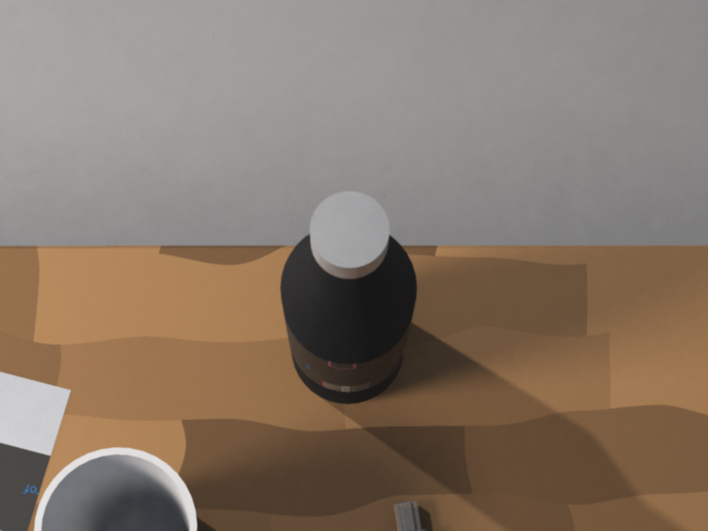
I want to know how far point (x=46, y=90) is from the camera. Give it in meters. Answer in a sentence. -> As far as I can tell, point (x=46, y=90) is 1.518 m from the camera.
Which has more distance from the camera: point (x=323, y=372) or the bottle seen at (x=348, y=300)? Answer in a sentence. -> Of the bottle seen at (x=348, y=300) and point (x=323, y=372), the more remote from the camera is point (x=323, y=372).
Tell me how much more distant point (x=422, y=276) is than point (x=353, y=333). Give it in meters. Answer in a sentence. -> Point (x=422, y=276) sits deeper in the scene than point (x=353, y=333), by 0.165 m.
